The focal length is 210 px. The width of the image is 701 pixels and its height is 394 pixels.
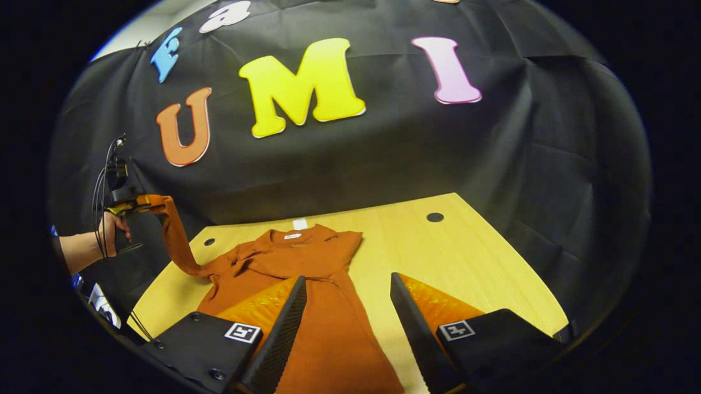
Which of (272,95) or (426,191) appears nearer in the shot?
(272,95)

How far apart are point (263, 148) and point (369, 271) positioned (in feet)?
1.669

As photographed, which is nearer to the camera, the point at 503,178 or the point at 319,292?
the point at 319,292

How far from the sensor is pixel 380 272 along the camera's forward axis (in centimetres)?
42.0

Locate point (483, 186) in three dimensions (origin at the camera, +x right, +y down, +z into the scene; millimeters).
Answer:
(521, -43, 677)

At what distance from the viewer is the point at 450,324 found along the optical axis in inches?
2.72

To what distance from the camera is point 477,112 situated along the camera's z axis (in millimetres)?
540

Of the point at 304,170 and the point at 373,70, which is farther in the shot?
the point at 304,170

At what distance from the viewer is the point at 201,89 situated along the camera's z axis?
1.542 feet

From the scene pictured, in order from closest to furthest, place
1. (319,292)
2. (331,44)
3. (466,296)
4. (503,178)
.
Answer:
(466,296) < (319,292) < (331,44) < (503,178)

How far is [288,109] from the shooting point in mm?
539

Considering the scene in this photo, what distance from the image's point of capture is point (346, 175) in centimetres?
65.2

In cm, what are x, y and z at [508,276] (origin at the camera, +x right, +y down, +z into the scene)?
(32.7, 18.9, 29.7)

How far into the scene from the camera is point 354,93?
525mm

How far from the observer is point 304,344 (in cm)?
25.1

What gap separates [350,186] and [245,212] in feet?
1.402

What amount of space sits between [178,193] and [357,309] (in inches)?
33.07

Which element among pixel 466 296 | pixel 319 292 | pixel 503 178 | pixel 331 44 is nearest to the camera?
pixel 466 296

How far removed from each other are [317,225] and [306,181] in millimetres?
168

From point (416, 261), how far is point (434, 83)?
58.7 cm

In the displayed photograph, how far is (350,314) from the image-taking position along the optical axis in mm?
317

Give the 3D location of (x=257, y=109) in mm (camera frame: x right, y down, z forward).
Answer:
(-290, -311, 536)

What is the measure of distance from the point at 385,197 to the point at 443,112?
388 mm
